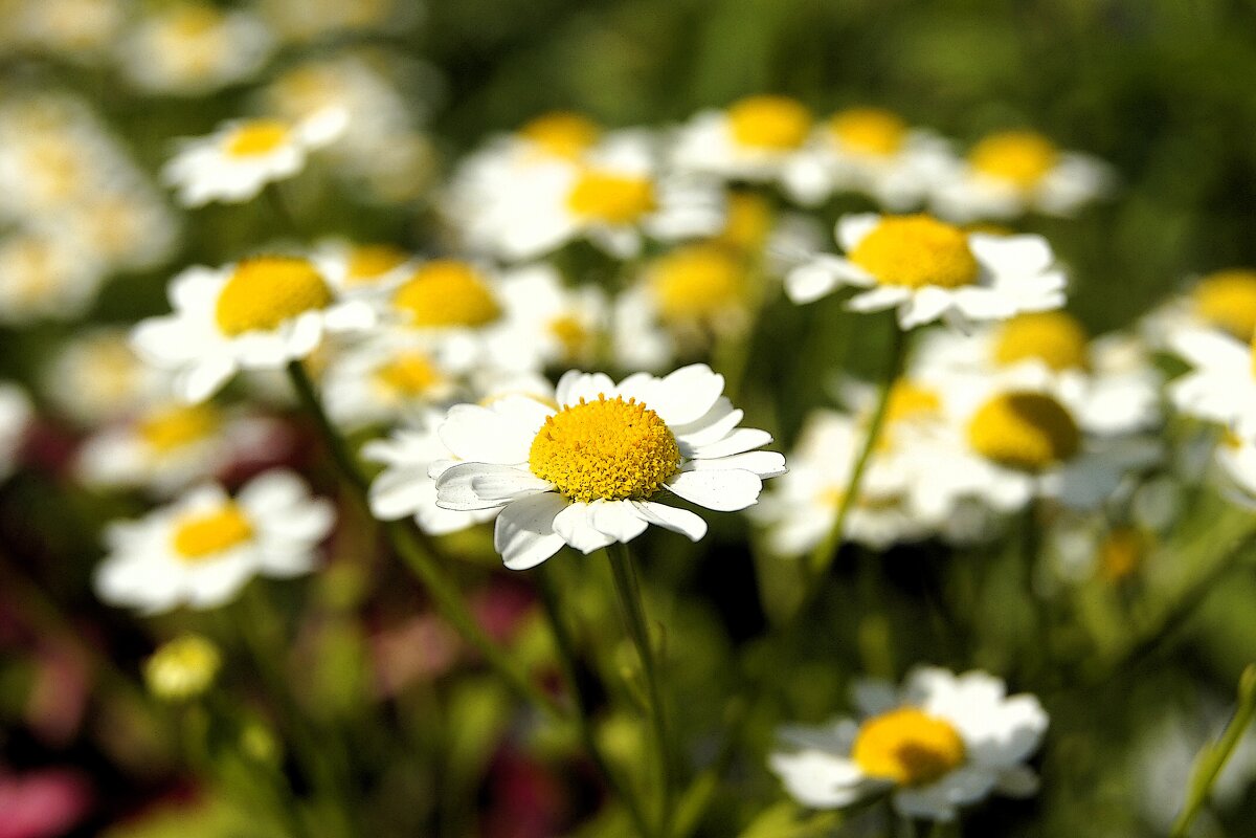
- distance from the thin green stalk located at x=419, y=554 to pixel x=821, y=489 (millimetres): 41
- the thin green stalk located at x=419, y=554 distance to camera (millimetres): 135
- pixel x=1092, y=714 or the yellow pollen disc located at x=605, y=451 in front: yellow pollen disc located at x=605, y=451
